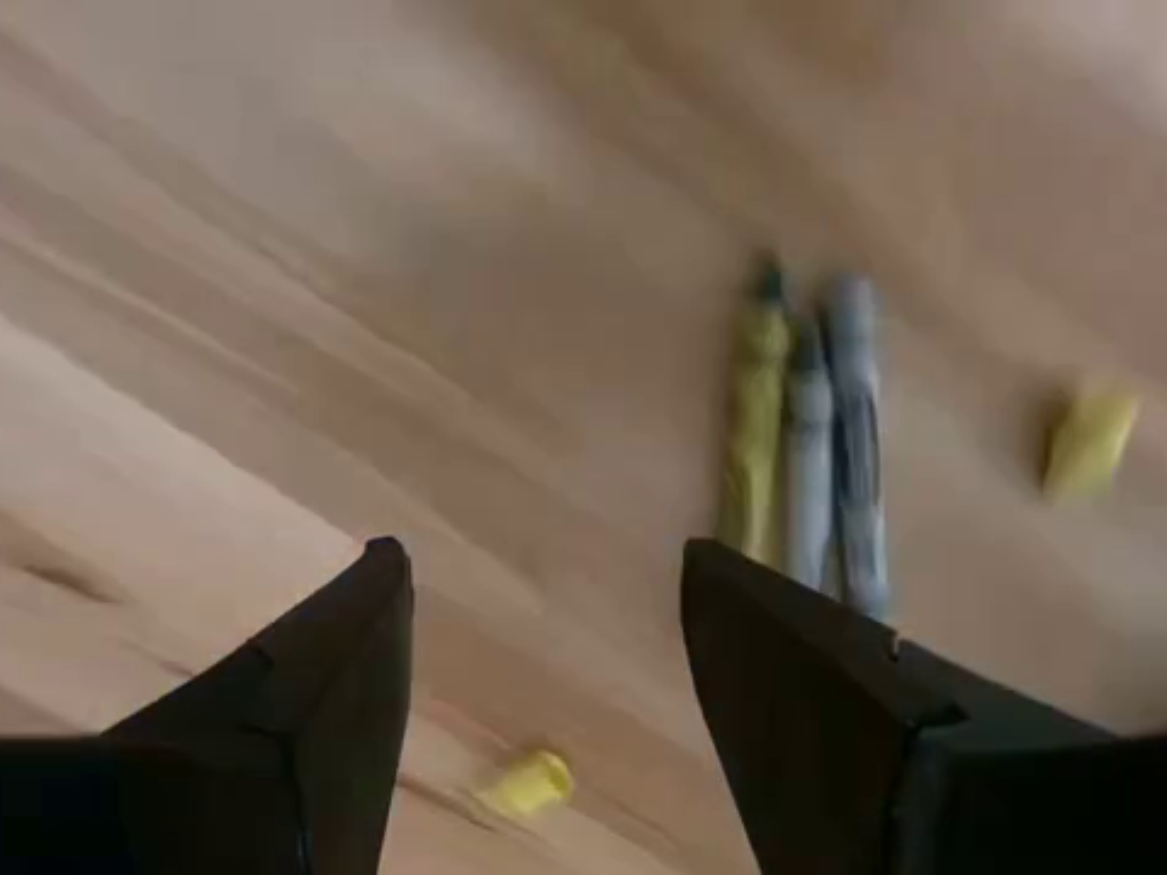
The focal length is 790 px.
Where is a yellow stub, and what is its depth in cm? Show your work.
Position in the image: (1087, 446)
Edge pixels: (1070, 495), (1106, 392)
Apparent span = √((1106 - 1070)² + (495 - 392)²) = 109 px
Physical span ≈ 2.3 cm
Distance = focal length × physical span / apparent span = 790 × 2.3 / 109 = 16.7 cm
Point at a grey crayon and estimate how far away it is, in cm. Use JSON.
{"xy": [849, 307], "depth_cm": 16.0}
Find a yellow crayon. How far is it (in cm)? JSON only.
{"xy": [764, 336], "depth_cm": 16.4}
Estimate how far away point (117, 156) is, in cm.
16.2
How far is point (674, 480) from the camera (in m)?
0.176
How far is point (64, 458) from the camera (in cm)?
18.4
